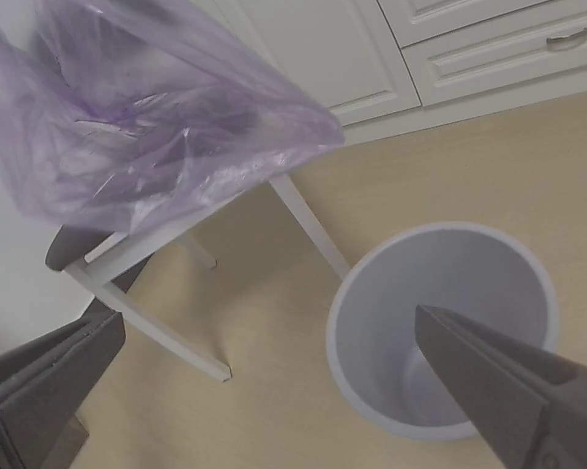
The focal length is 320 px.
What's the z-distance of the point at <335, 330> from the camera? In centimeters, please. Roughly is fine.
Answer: 35 centimeters
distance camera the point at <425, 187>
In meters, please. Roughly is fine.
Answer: 0.73 meters
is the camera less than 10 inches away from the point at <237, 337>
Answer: no
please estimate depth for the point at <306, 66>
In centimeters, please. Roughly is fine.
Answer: 80 centimeters
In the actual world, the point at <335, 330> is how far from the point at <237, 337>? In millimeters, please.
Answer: 439 millimeters
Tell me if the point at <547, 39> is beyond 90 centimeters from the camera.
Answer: no
